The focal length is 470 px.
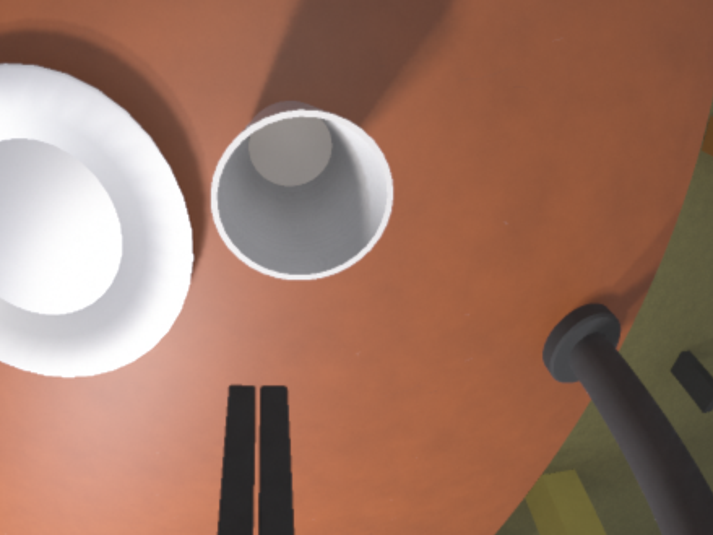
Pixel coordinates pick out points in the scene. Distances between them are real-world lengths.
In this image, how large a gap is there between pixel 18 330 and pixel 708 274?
215.3cm

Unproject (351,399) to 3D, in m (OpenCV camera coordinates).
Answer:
(-0.002, 0.125, 0.438)

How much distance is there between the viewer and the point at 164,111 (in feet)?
0.910

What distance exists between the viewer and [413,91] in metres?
0.304

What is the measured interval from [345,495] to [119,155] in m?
0.456

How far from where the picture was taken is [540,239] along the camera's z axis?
38.5 centimetres

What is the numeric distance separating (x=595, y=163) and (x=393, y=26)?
0.204 m

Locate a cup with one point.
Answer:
(301, 192)

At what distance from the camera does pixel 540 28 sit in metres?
0.295

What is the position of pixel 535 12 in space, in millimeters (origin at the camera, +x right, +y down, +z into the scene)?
(136, -178, 288)

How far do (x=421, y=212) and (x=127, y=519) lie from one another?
52.8 cm

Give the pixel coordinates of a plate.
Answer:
(39, 220)

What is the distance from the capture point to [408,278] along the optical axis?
0.379 meters

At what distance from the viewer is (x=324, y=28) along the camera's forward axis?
0.272 meters

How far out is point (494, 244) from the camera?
37.8 centimetres

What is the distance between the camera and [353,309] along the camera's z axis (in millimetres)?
384
